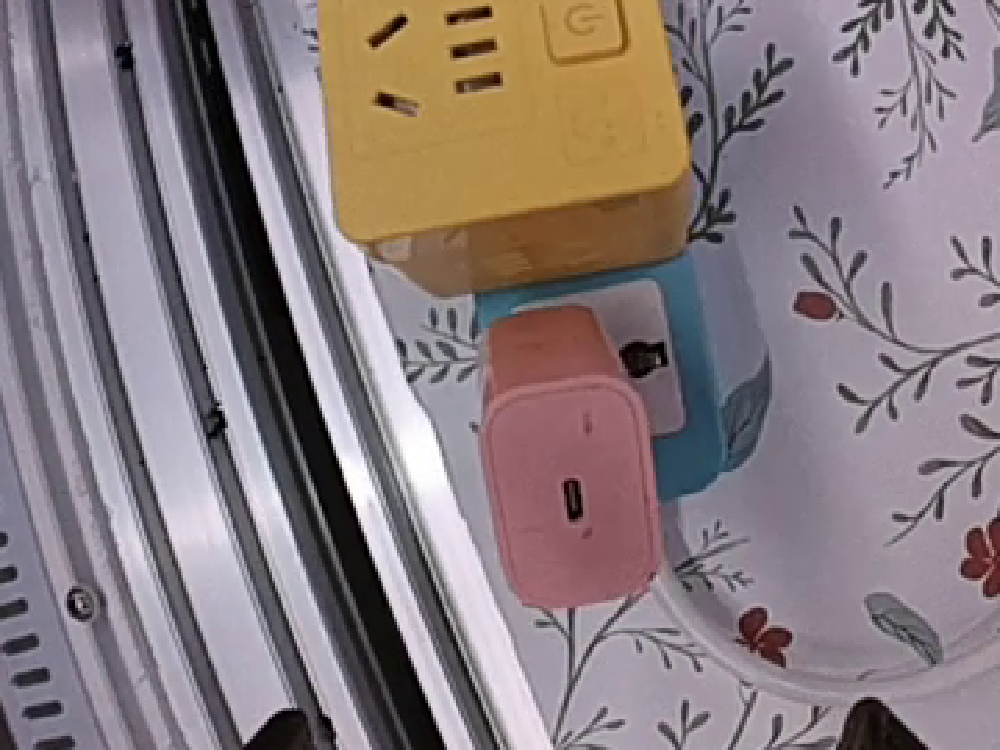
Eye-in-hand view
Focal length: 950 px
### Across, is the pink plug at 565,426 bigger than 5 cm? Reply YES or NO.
NO.

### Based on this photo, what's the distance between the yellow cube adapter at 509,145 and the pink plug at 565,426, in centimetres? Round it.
Approximately 5 cm.

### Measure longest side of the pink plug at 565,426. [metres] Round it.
Approximately 0.06 m.

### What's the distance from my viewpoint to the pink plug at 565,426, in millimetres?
Approximately 150 mm.

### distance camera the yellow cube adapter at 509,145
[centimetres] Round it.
Approximately 15 cm.

